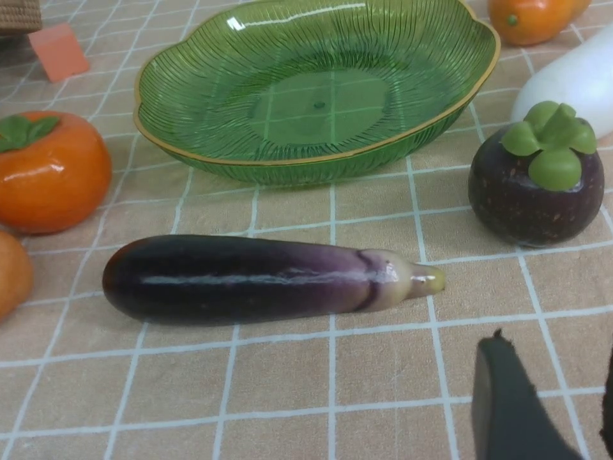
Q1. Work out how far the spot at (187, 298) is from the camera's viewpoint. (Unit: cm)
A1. 27.5 cm

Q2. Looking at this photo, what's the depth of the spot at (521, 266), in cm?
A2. 28.3 cm

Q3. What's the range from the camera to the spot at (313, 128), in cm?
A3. 41.0 cm

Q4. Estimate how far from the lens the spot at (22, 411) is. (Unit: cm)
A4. 27.5 cm

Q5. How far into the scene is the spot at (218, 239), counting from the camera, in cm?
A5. 28.4 cm

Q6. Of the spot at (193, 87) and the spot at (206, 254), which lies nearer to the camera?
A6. the spot at (206, 254)

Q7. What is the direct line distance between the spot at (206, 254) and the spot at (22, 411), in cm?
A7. 11.1 cm

